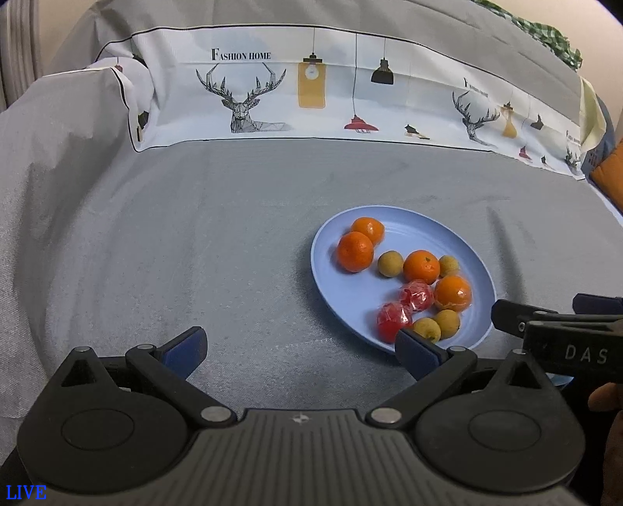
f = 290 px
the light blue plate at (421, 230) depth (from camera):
334 millimeters
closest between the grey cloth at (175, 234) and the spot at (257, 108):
the grey cloth at (175, 234)
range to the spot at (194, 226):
313 millimeters
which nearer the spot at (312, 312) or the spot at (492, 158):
the spot at (312, 312)
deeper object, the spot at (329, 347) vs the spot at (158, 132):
the spot at (158, 132)
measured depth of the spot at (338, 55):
524 millimeters
